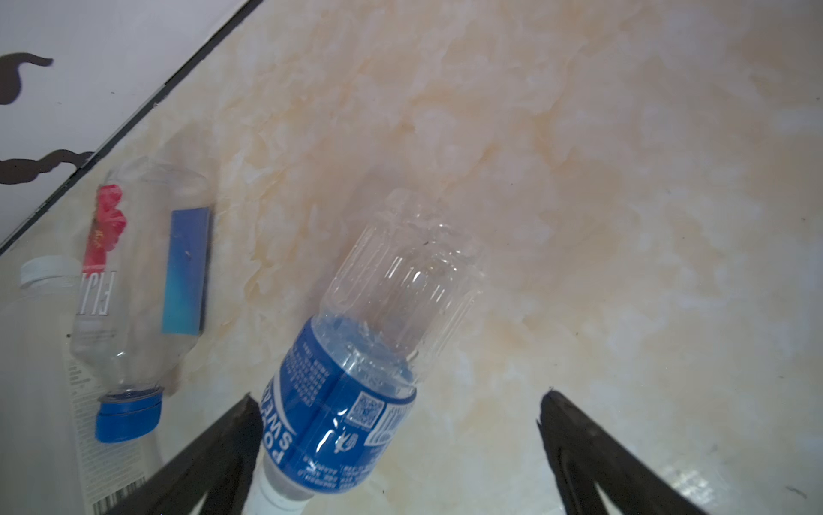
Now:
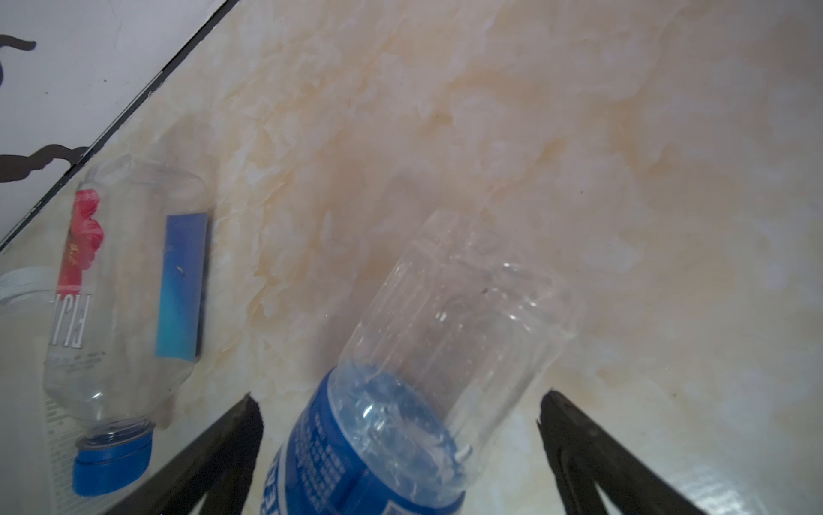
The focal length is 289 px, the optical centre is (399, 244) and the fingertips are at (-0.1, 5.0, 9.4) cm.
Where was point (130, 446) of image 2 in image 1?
[144, 402]
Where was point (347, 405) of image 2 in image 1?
[327, 334]
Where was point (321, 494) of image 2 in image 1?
[311, 394]
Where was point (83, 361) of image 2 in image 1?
[108, 327]
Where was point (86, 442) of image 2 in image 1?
[107, 398]
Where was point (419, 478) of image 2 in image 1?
[381, 377]
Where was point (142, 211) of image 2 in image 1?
[154, 205]
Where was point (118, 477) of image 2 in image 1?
[134, 428]
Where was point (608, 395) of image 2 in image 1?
[530, 337]
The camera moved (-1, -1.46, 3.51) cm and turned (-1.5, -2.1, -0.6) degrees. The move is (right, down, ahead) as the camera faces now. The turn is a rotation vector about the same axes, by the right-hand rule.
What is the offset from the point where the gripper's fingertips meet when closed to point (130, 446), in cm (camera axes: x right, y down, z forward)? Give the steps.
Match in image 1: (144, 402)
Lens distortion: small
Without the rotation = (144, 402) rotated by (1.5, 2.1, 0.6) degrees = (164, 385)
Shift in y = 385 - 446 = -61 px
Pixels from centre = 385 - 244 = 141 px
Depth = (focal length * move down - pixels from centre * move ahead) / shift = (289 * (-1.46) - 141 * 3.51) / (-61) = (-421.94 - 494.91) / (-61) = -916.85 / (-61) = 15.0 cm
Right of the camera ~ -14.0 cm
Down from the camera ~ 9.9 cm
Offset = (right, down, depth) - fingertips = (-14.0, 9.9, 15.0) - (-0.1, 5.0, 9.4) = (-13.9, 4.9, 5.6) cm
If I closed now, would that point be between the fingertips? no
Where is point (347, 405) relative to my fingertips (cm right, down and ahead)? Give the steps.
Match in image 1: (327, 334)
Lens distortion: small
Without the rotation = (327, 334) rotated by (1.5, 2.1, 0.6) degrees = (338, 324)
Shift in y = 324 - 405 = -81 px
Pixels from centre = 324 - 244 = 80 px
Depth = (focal length * move down - pixels from centre * move ahead) / shift = (289 * (-1.46) - 80 * 3.51) / (-81) = (-421.94 - 280.8) / (-81) = -702.74 / (-81) = 8.7 cm
Right of the camera ~ -1.6 cm
Down from the camera ~ 4.5 cm
Offset = (right, down, depth) - fingertips = (-1.6, 4.5, 8.7) - (-0.1, 5.0, 9.4) = (-1.5, -0.5, -0.7) cm
If I closed now, would that point be between the fingertips? yes
